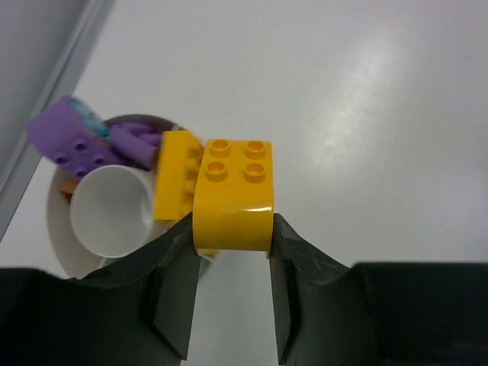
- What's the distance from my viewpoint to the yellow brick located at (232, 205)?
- About 11.7 centimetres.
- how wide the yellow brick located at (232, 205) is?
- About 3.1 centimetres.
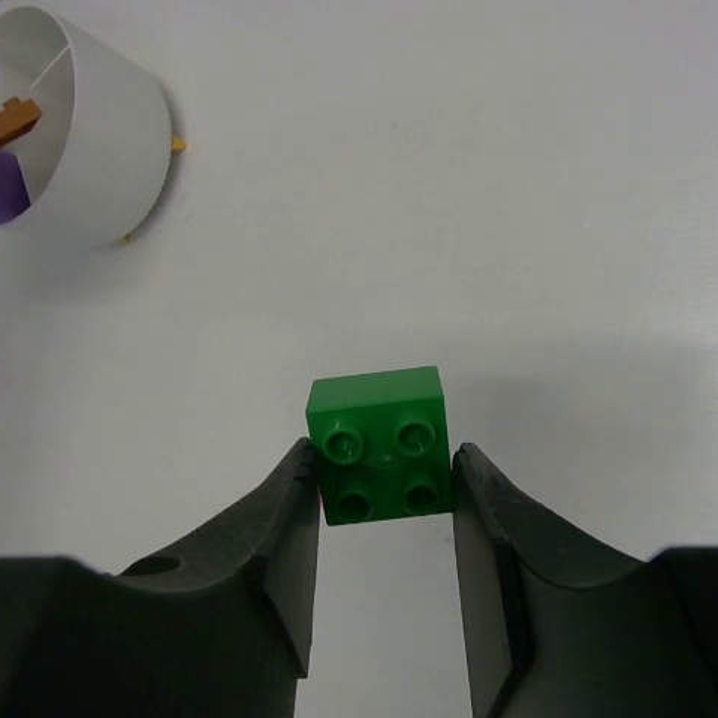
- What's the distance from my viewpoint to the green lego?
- About 13.1 centimetres.
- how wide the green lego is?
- About 2.8 centimetres.
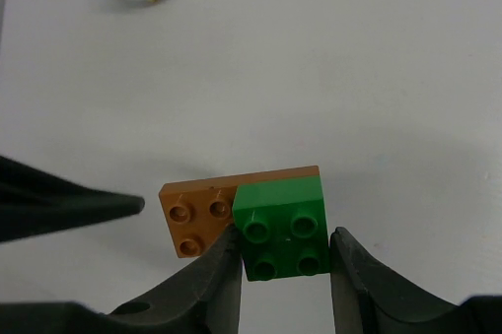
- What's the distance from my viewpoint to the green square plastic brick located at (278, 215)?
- About 13.1 centimetres.
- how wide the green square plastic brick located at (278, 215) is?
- About 2.8 centimetres.
